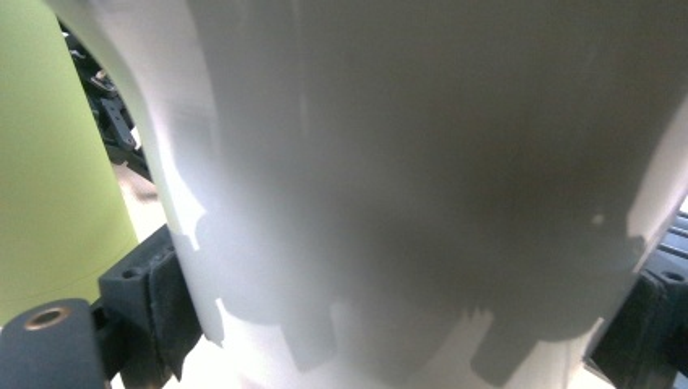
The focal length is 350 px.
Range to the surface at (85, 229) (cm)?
15.3

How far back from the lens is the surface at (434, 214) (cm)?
4.8

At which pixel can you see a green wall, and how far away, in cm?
(49, 162), 13.5 cm

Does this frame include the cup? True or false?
true

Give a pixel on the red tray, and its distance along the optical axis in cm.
not found

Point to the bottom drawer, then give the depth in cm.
not in view

